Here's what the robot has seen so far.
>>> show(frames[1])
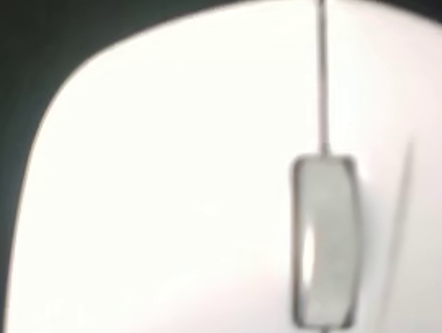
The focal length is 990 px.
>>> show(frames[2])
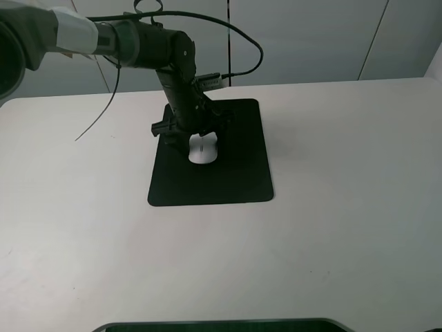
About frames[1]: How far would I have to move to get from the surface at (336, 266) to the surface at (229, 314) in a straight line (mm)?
10 mm.
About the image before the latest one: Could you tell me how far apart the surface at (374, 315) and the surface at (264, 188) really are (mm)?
15 mm.
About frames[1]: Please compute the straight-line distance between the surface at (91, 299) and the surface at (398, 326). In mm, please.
28 mm.
